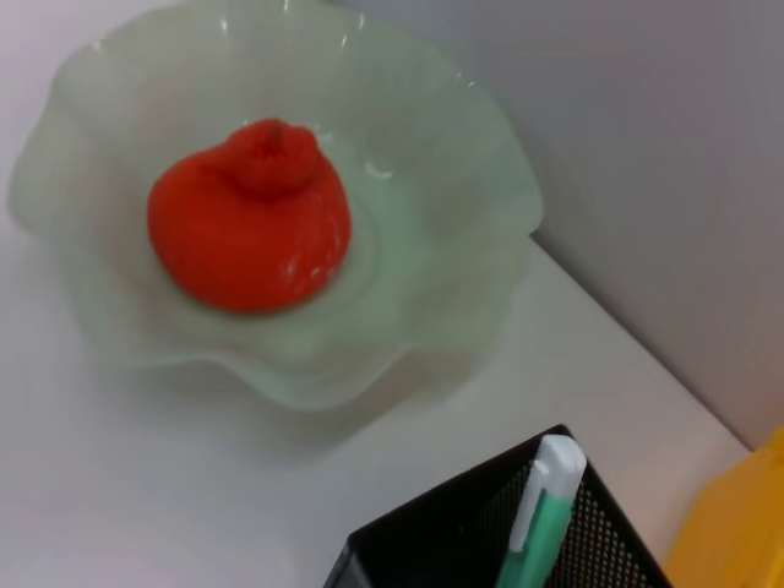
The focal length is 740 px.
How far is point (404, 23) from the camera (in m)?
0.405
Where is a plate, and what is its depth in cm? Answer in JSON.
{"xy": [490, 197], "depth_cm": 35.0}
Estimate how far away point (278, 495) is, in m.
0.298
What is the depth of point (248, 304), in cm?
31.5
